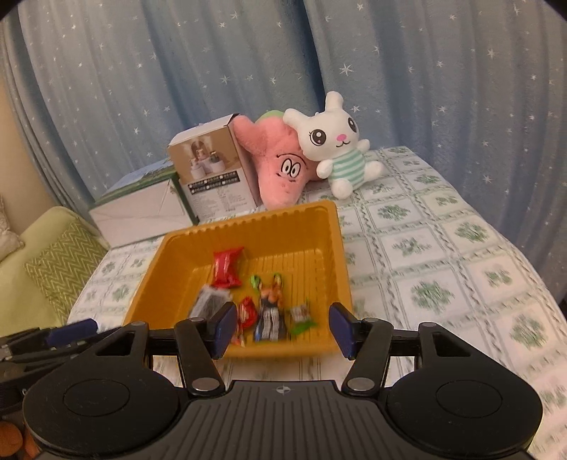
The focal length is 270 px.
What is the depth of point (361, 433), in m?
0.04
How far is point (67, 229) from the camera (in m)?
0.98
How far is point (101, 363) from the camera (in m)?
0.06
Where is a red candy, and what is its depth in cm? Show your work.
Position in the image: (225, 259)
Endpoints: (226, 288), (228, 250)
Size in pixels = √((228 − 226)² + (288 − 250)²) = 38 px
Actual size ≈ 5.4 cm
Depth = focal length × actual size ÷ size in pixels = 270 × 5.4 ÷ 38 = 38.4 cm
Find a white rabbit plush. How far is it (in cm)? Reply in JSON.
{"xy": [327, 134], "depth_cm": 41.5}
